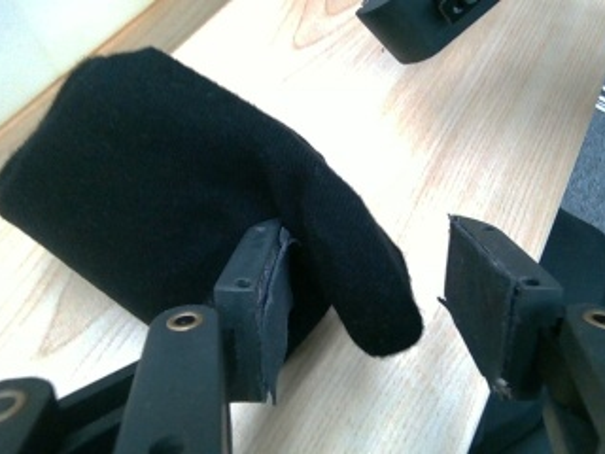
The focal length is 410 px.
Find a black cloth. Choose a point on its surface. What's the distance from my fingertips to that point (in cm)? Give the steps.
Where the fingertips would meet: pixel (362, 254), depth ≈ 11.4 cm
Black cloth: pixel (155, 165), depth ≈ 11.2 cm
Forward = object depth − fingertip depth = 11.2 − 11.4 = -0.2 cm
Right of the fingertips ≈ -5.7 cm
Down from the fingertips ≈ -2.4 cm
Total distance = √(forward² + right² + down²) = √((-0.2)² + (-5.7)² + (-2.4)²) = 6.2 cm
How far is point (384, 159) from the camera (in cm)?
17.0
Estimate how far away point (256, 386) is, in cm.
7.5
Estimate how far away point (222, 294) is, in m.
0.071
